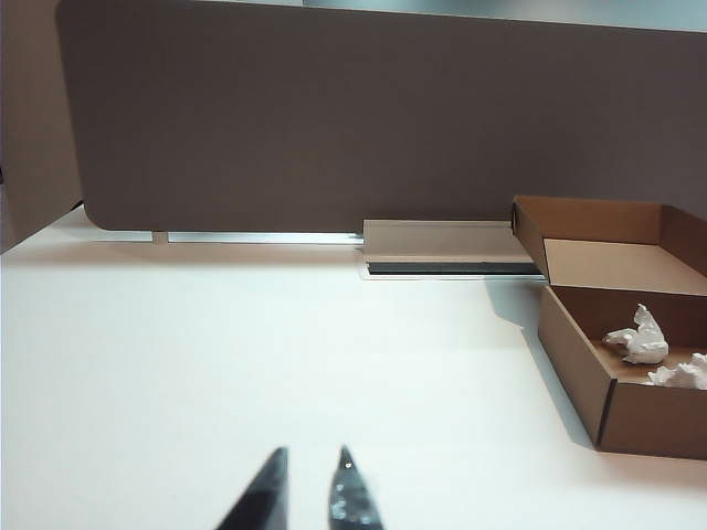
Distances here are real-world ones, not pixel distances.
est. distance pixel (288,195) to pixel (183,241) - 0.188 m.
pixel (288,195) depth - 0.774 m.
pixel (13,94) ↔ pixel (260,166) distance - 0.753 m.
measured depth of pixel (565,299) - 0.538 m.
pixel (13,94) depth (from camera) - 1.113 m.
